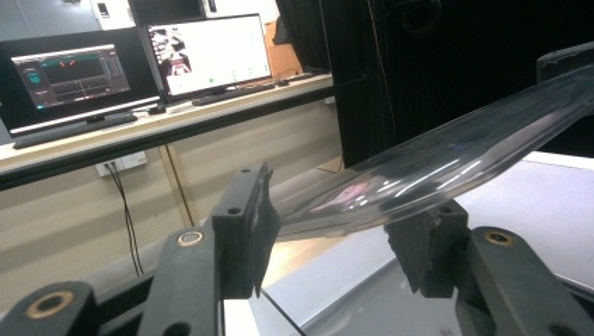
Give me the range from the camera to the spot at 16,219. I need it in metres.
1.007

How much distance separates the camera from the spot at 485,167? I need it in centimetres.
8.5

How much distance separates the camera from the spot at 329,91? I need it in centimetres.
126.2

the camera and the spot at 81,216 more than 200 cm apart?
no

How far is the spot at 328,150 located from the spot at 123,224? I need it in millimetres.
1120

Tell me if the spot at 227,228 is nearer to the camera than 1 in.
no

